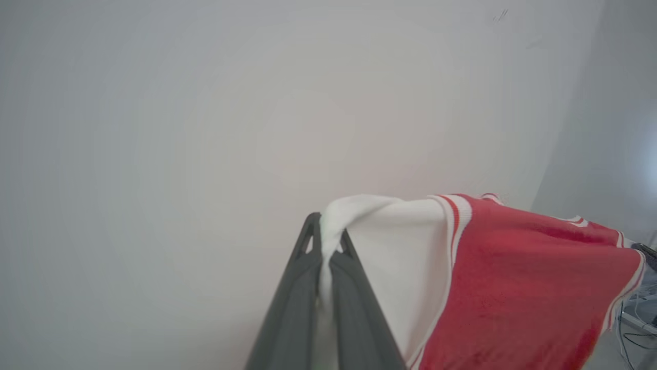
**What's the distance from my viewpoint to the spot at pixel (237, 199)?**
32.7 cm

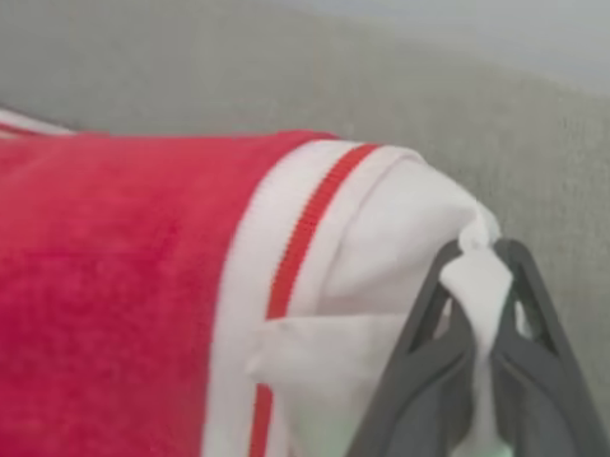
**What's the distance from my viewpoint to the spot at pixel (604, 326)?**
19.7 cm

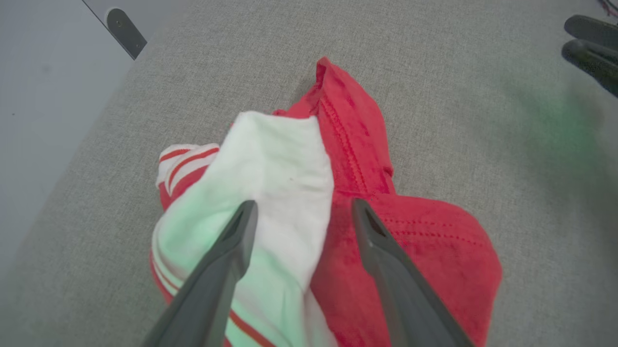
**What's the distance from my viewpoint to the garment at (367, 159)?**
12.8 cm

